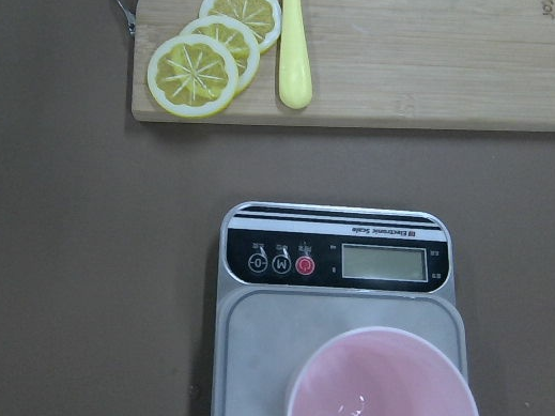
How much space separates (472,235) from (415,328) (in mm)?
92

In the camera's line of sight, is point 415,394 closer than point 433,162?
Yes

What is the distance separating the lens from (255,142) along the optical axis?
13.47 inches

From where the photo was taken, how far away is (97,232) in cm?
31.5

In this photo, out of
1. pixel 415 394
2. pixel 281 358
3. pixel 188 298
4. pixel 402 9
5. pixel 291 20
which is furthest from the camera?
pixel 402 9

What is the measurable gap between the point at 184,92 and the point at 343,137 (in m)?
0.115

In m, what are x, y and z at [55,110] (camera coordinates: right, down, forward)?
(-0.150, -0.066, 0.329)

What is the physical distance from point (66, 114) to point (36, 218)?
0.073 meters

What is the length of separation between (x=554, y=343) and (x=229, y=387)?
0.722 ft

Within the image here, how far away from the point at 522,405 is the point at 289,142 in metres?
0.228

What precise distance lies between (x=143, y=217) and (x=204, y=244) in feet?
0.142

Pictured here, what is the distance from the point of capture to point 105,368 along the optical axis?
0.298 metres

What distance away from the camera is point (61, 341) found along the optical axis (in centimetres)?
29.8

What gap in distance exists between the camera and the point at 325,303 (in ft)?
0.943

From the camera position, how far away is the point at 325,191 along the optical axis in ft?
1.118

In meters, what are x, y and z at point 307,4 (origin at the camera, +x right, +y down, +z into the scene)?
(0.021, -0.146, 0.355)

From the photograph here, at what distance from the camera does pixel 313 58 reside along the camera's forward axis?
13.62 inches

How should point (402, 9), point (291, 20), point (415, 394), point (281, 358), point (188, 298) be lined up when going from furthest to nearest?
1. point (402, 9)
2. point (291, 20)
3. point (188, 298)
4. point (281, 358)
5. point (415, 394)

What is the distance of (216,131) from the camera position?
34.1 centimetres

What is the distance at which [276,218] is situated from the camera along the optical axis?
31.1cm

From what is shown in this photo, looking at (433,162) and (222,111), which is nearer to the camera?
(222,111)

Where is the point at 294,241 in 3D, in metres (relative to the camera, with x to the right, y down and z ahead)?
(0.011, 0.020, 0.309)
